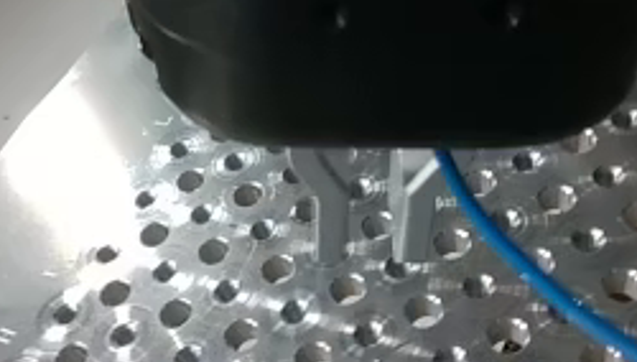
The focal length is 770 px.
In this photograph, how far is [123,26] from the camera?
0.928 feet

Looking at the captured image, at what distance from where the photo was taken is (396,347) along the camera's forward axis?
0.591 ft

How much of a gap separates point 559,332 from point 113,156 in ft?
0.465

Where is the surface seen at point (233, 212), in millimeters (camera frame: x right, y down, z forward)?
(-24, 9, 216)

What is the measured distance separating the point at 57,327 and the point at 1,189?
2.37 inches

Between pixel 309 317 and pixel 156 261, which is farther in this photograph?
pixel 156 261

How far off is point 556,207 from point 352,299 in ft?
0.182

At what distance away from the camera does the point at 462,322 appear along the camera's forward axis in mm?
180

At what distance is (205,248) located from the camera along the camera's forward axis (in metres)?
0.211

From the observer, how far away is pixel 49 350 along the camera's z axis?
0.657ft

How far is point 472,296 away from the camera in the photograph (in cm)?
18.4

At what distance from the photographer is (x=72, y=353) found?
0.650 ft

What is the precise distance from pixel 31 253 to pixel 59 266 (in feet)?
0.037

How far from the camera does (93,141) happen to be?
247mm

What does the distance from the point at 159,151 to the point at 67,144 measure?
0.034 meters

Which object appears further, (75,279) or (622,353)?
(75,279)

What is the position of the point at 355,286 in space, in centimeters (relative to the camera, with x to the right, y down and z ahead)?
(0.9, 2.6, 19.3)

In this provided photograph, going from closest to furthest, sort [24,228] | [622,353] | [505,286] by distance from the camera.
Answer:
[622,353] → [505,286] → [24,228]

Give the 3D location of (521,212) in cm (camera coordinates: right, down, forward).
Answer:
(5.1, 0.8, 19.4)

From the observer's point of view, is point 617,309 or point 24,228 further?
point 24,228

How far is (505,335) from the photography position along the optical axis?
176mm

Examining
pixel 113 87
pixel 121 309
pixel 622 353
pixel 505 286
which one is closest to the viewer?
pixel 622 353
